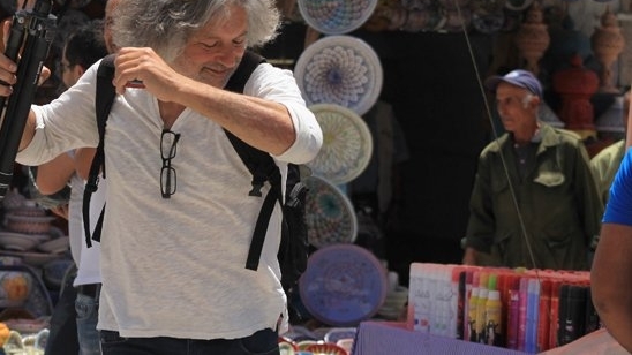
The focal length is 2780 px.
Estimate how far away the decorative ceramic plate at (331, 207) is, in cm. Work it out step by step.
Edge pixels: (318, 176), (318, 248)
Physical size ≈ 35.5 cm
Size in the image = 248 − 176 = 72 px
Distance from the camera = focal length × physical size ÷ size in the image = 2780 × 35.5 ÷ 72 = 1370.7 cm
